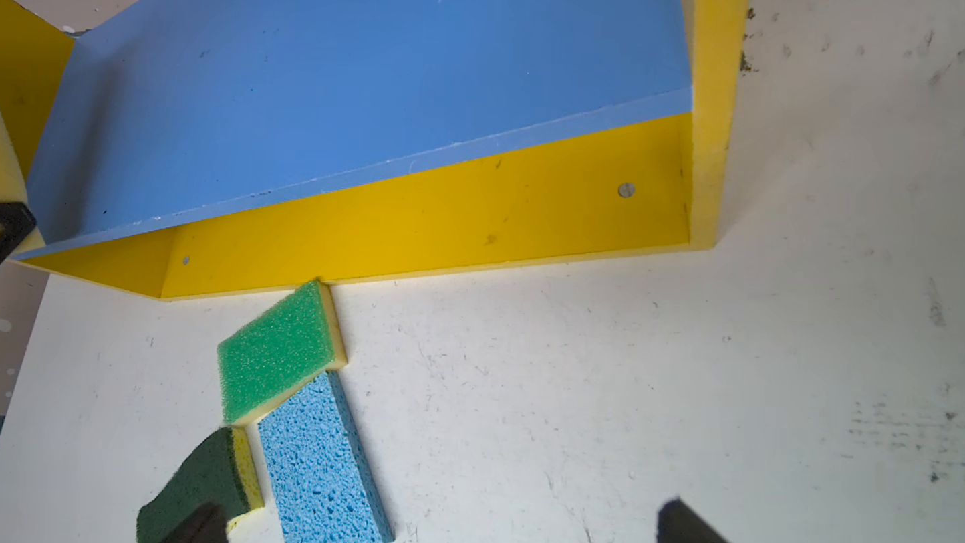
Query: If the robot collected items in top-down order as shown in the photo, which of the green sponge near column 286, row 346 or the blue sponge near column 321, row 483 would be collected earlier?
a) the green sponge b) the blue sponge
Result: a) the green sponge
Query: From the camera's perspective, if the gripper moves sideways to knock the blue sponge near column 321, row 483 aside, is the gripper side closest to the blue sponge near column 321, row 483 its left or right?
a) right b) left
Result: b) left
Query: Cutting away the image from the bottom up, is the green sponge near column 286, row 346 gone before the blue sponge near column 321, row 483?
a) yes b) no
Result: b) no
